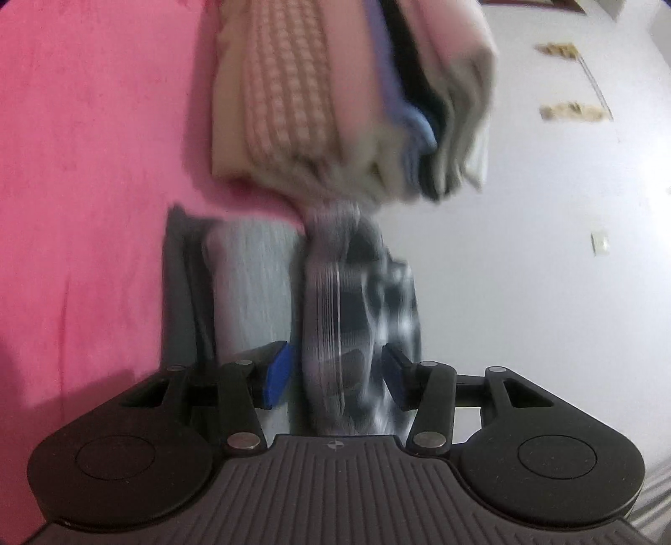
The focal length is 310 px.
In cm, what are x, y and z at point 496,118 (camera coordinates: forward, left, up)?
(115.0, -71.9, 70.7)

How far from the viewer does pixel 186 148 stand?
0.157 m

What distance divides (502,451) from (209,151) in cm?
21.2

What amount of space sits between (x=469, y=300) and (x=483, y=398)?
44.44 inches

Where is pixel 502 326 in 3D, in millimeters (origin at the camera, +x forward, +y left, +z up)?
(1074, -636, -202)

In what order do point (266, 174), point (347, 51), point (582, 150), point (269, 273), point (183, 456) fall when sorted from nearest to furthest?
point (183, 456)
point (269, 273)
point (347, 51)
point (266, 174)
point (582, 150)

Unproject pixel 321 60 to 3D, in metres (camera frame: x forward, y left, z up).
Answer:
(0.167, 0.011, 0.139)

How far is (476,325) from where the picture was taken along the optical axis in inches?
43.36

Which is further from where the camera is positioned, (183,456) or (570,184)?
(570,184)

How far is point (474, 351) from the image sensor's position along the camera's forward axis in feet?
3.595

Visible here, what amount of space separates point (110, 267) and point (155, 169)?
0.195 feet

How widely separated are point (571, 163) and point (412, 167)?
1.339 m

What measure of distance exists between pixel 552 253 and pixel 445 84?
3.959 ft

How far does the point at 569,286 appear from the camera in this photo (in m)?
1.010

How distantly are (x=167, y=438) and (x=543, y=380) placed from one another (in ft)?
4.452

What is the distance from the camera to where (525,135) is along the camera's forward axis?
3.624ft

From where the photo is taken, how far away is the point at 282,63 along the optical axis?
0.176m

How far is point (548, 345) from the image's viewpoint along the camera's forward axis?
1020 mm

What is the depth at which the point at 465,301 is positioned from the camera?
1121mm

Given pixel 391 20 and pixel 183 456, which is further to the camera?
pixel 391 20

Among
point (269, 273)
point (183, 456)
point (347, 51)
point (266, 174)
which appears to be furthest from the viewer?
point (266, 174)

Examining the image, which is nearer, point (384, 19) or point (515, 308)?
point (384, 19)

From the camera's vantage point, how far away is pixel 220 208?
0.614 ft
